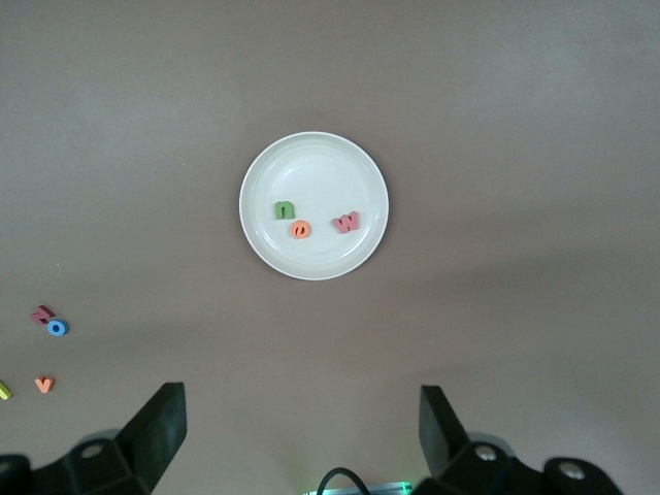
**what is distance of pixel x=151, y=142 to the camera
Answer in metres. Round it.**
0.53 metres

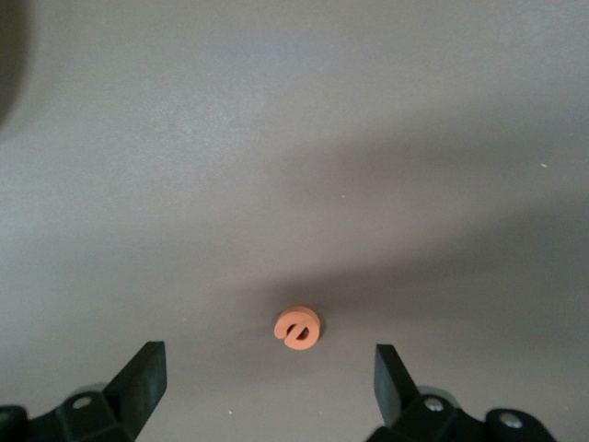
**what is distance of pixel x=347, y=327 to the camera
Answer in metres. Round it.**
0.21 metres

